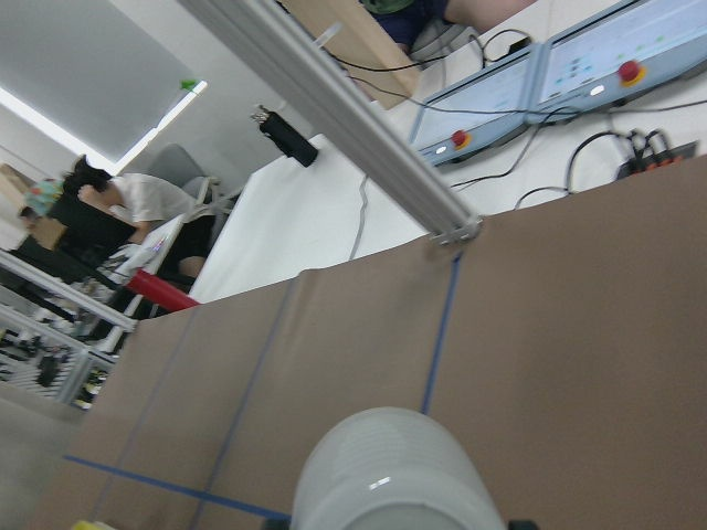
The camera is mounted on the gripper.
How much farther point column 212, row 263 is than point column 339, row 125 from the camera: 44.4 inches.
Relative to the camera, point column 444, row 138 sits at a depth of 40.1 inches.
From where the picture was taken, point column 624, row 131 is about 28.9 inches away.
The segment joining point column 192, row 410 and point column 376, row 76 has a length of 34.5 inches.
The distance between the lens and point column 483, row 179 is 35.8 inches.
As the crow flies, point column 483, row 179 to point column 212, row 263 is 41.5 inches.
